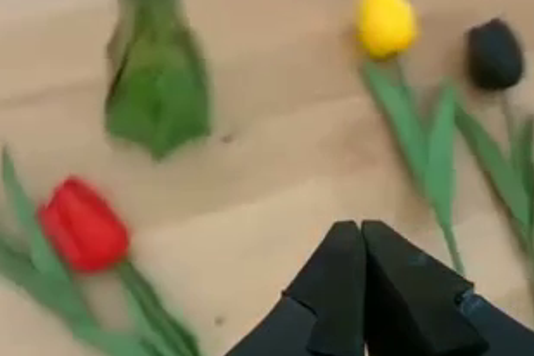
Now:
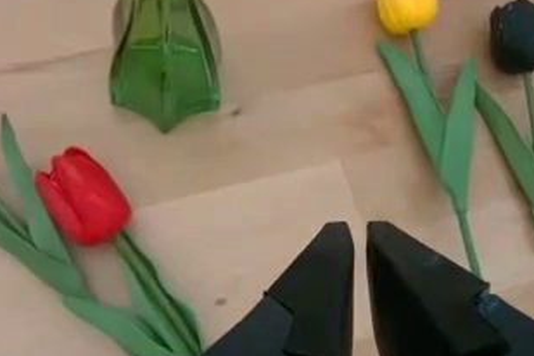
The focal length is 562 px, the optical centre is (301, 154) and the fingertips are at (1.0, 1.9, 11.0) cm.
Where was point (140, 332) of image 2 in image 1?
[143, 353]
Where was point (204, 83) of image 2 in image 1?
[196, 113]
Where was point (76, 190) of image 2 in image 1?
[76, 219]
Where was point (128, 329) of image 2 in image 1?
[132, 350]
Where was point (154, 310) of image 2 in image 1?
[155, 331]
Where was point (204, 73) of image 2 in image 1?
[196, 103]
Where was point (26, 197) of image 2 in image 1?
[28, 227]
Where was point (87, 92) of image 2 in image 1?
[83, 122]
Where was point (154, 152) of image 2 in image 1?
[150, 180]
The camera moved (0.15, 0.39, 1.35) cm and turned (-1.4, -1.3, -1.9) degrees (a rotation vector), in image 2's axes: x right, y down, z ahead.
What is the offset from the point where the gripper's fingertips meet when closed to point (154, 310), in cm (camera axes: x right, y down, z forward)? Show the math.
In image 1: (155, 331)
Lens distortion: small
Without the rotation = (155, 331) rotated by (1.4, 1.3, 1.9) degrees = (164, 310)
Parallax in x = 164 - 154 = 10 px
Pixels from centre = 164 - 301 = -137 px
Depth = (focal length × move right - pixels from centre × move ahead) / parallax = (562 × 0.15 - (-137) × 1.35) / 10 = (84.3 - (-184.95)) / 10 = 269.25 / 10 = 26.9 cm
Right of the camera = (x - centre x) × depth / focal length = (154 - 301) × 26.9 / 562 = -7.0 cm
Down from the camera = (y - centre y) × depth / focal length = (310 - 154) × 26.9 / 562 = 7.5 cm
From the fingertips = (right, down, depth) - fingertips = (-7.0, 7.5, 26.9) - (1.0, 1.9, 11.0) = (-8.0, 5.6, 15.9) cm
Would closing now pinch that exact spot? no
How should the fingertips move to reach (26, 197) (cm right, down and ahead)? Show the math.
In image 1: (28, 227)
Lens distortion: small
Without the rotation = (28, 227) rotated by (1.4, 1.3, 1.9) degrees = (42, 204)
Parallax in x = 42 - 26 = 16 px
Pixels from centre = 42 - 301 = -259 px
Depth = (focal length × move right - pixels from centre × move ahead) / parallax = (562 × 0.15 - (-259) × 1.35) / 16 = (84.3 - (-349.65)) / 16 = 433.95 / 16 = 27.1 cm
Right of the camera = (x - centre x) × depth / focal length = (26 - 301) × 27.1 / 562 = -13.3 cm
Down from the camera = (y - centre y) × depth / focal length = (197 - 154) × 27.1 / 562 = 2.1 cm
From the fingertips = (right, down, depth) - fingertips = (-13.3, 2.1, 27.1) - (1.0, 1.9, 11.0) = (-14.3, 0.2, 16.1) cm
Would closing now pinch that exact spot? no
